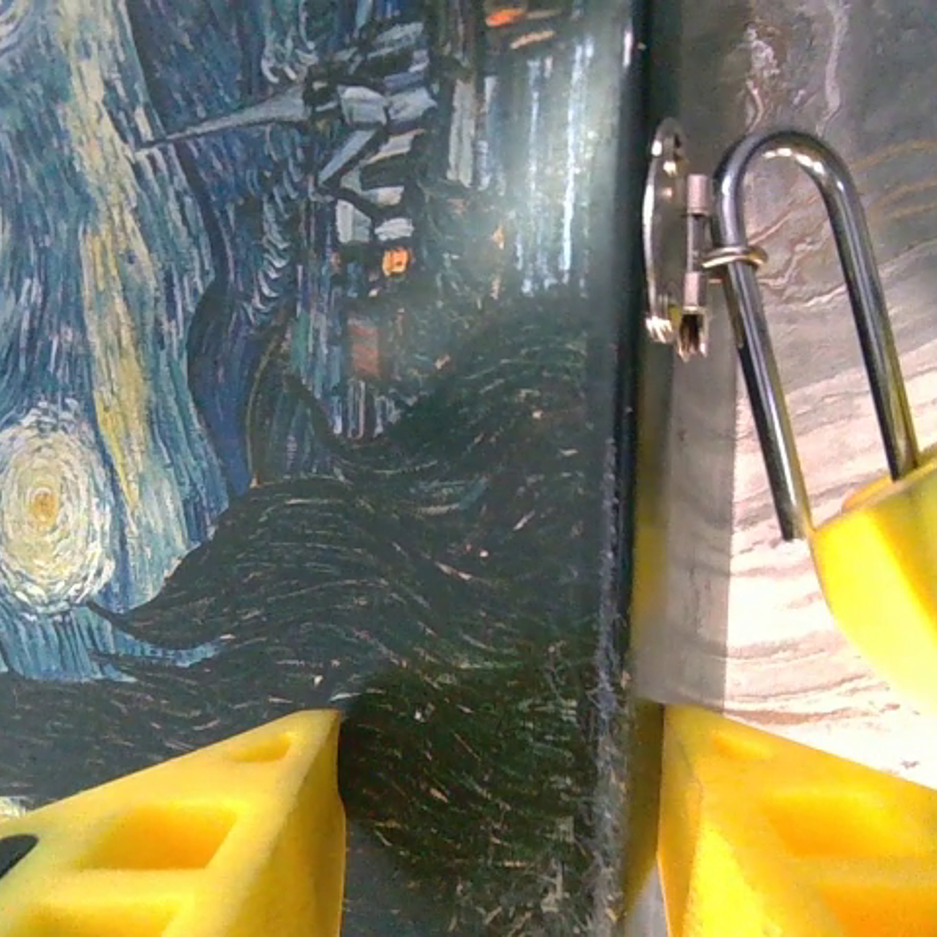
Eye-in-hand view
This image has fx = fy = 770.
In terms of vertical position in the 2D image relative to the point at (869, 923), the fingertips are further up.
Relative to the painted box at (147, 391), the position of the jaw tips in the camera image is lower.
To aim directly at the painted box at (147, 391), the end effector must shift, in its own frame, up.
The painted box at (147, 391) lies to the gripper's left.
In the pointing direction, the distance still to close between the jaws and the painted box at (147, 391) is 25 millimeters.
